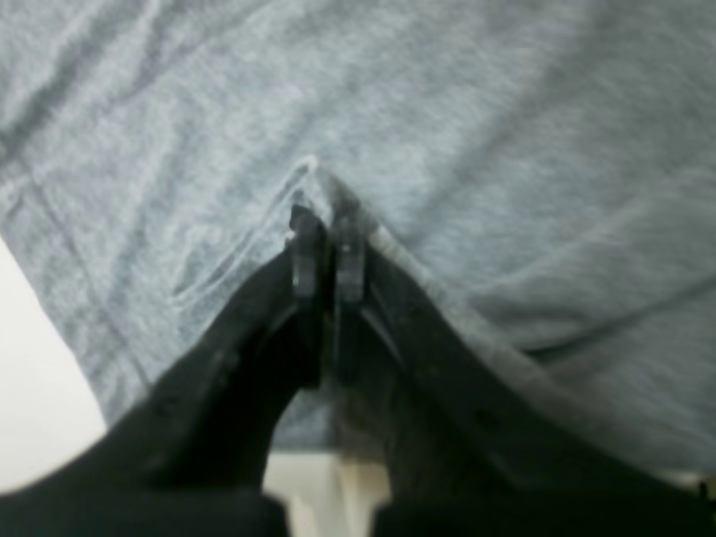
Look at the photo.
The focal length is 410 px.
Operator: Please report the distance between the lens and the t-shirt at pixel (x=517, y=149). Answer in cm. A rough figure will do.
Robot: around 16 cm
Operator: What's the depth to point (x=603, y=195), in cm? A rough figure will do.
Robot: around 16 cm
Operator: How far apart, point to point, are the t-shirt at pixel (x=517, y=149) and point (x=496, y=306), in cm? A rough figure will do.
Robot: around 6 cm
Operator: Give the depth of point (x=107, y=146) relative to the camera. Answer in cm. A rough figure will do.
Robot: around 17 cm
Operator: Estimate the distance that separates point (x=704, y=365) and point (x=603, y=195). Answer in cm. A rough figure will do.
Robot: around 7 cm
